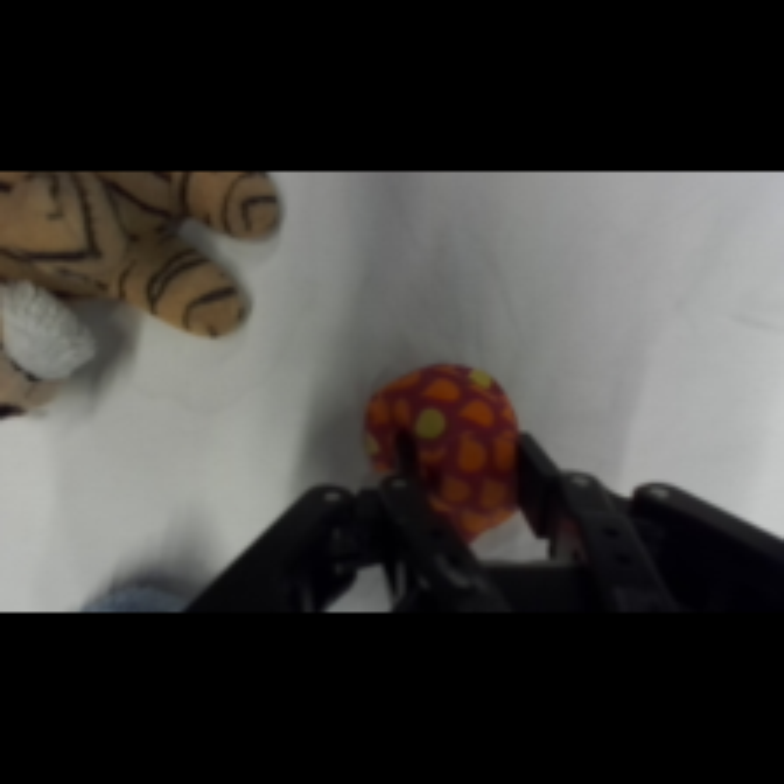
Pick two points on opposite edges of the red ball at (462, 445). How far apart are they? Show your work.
True span ≈ 5.5 cm
Edges: (389, 386), (512, 485)
Span in pixels = sqrt((512 - 389)^2 + (485 - 386)^2) = 158 px
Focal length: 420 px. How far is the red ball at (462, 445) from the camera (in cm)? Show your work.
Depth = focal length * true span / span in pixels = 420 * 5.5 / 158 = 14.6 cm
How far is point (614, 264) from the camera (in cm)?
19.2
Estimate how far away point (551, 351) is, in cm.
19.0
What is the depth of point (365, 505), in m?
0.114
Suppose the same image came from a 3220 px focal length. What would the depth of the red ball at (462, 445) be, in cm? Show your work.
Depth = focal length * true span / span in pixels = 3220 * 5.5 / 158 = 112.1 cm
